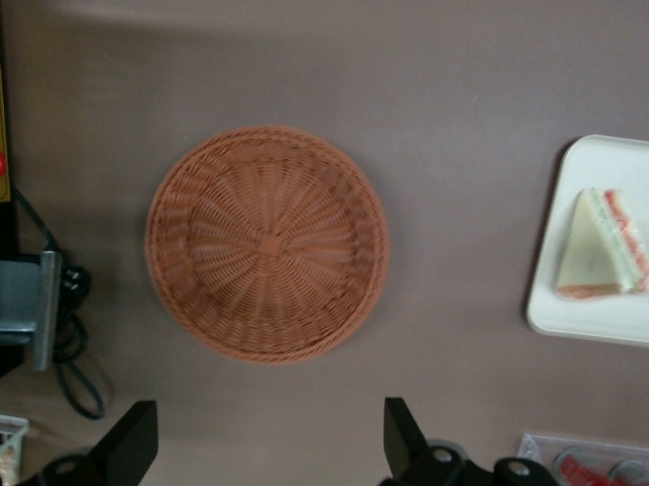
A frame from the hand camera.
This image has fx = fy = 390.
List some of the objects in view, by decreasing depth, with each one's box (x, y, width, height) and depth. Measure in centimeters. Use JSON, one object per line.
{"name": "clear plastic container", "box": [517, 434, 132, 52], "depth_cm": 58.6}
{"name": "brown wicker basket", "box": [146, 126, 242, 237], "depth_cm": 51.2}
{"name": "sandwich", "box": [556, 188, 93, 111], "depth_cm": 50.6}
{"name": "white rectangular plate", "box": [527, 135, 122, 211], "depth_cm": 50.5}
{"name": "gray metal bracket", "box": [0, 251, 62, 120], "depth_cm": 47.8}

